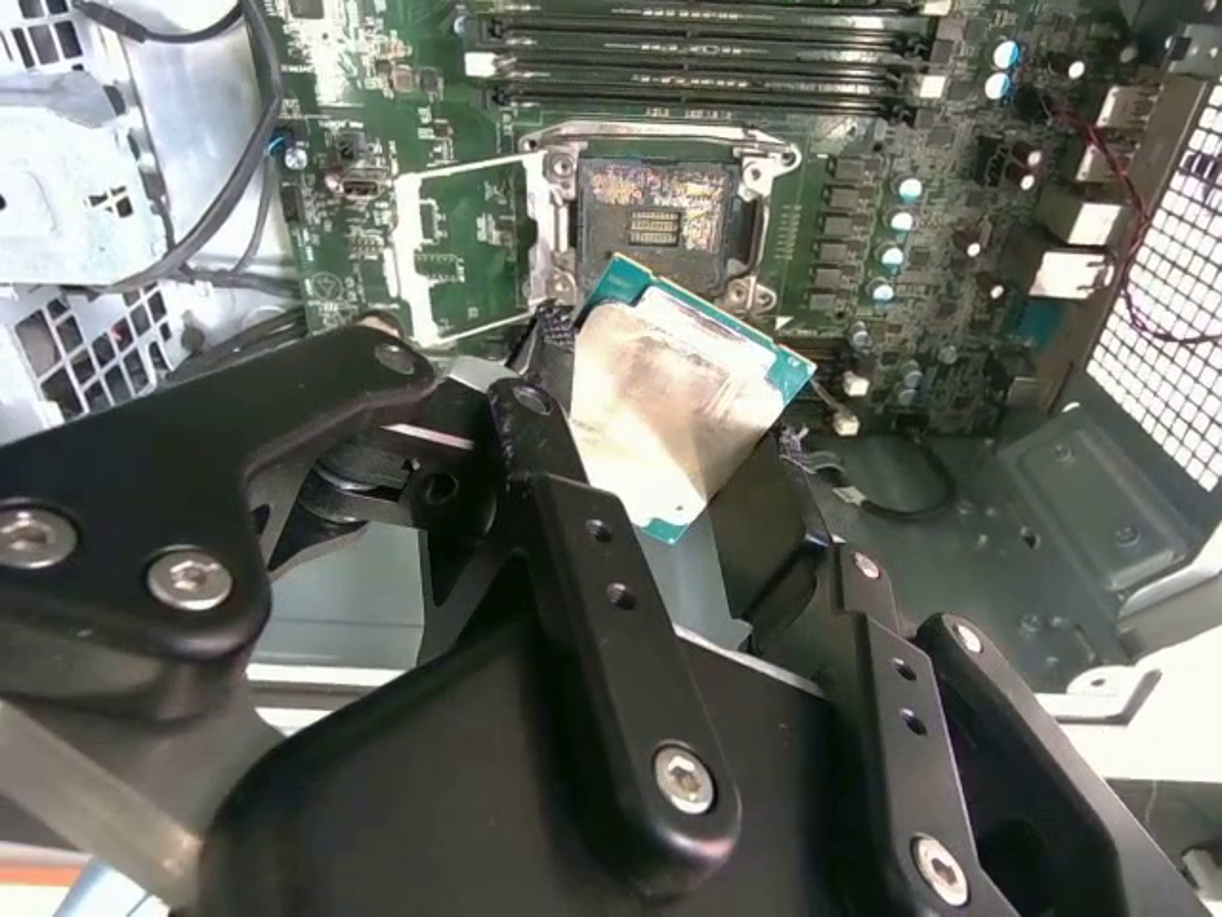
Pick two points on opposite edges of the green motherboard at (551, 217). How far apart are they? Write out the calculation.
Real size ~ 28.4 cm
Endpoints: (287, 217), (1035, 217)
Size in the image = 1035 - 287 = 748 px
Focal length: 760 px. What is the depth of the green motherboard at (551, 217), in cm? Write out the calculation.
Depth = focal length * real size / size in the image = 760 * 28.4 / 748 = 28.9 cm
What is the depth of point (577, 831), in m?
0.06
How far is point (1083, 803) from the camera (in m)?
0.09
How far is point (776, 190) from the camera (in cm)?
28.2
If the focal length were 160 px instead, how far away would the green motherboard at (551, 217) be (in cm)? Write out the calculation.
Depth = focal length * real size / size in the image = 160 * 28.4 / 748 = 6.1 cm
